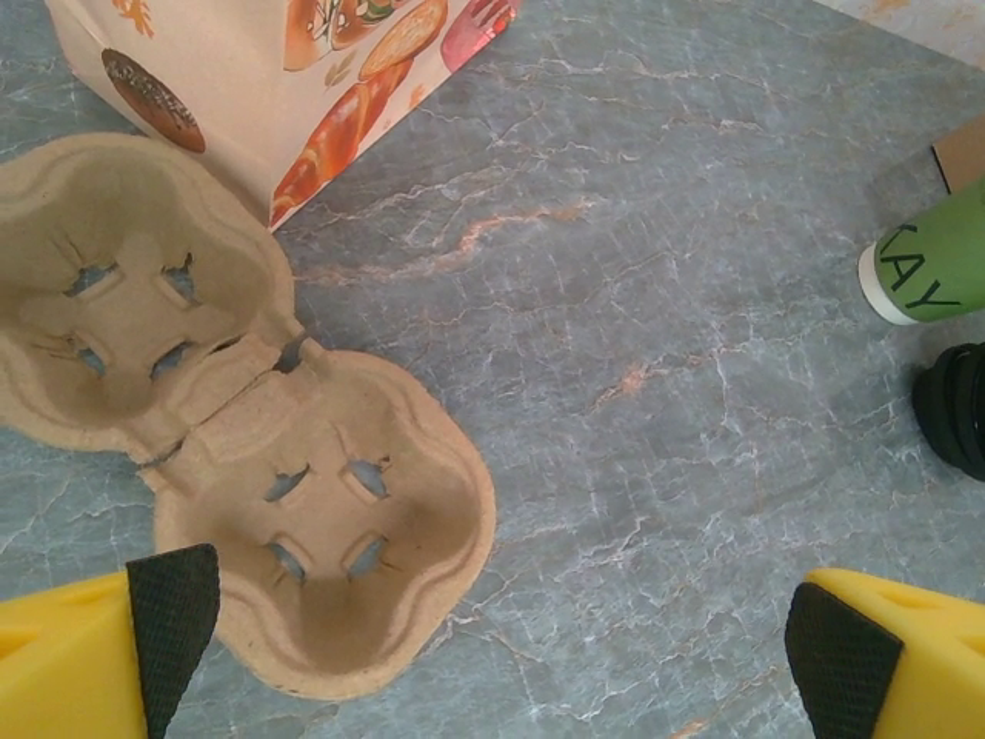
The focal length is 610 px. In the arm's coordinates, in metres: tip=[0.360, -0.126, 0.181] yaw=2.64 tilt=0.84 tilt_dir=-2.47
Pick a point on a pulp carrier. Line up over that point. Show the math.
Pulp carrier: at (308, 508)
Going straight down, the gripper lands at: (331, 576)
Error right in the image ≈ -0.011 m
Error up in the image ≈ 0.026 m
Image right, in the arm's axes = (cos(yaw), sin(yaw)) = (cos(2.64), sin(2.64)) = (-0.877, 0.481)
Image up, in the arm's axes = (-sin(yaw), cos(yaw)) = (-0.481, -0.877)
Move = error right * image right + error up * image up = -0.011 * (-0.877, 0.481) + 0.026 * (-0.481, -0.877) = (-0.003, -0.028) m
Target = tip + move = (0.360, -0.126) + (-0.003, -0.028) = (0.357, -0.154) m
Distance to move = sqrt((-0.003)^2 + (-0.028)^2) = 0.028 m
Lined up to begin with (within 0.02 m)? 0.028 >= 0.02, so no
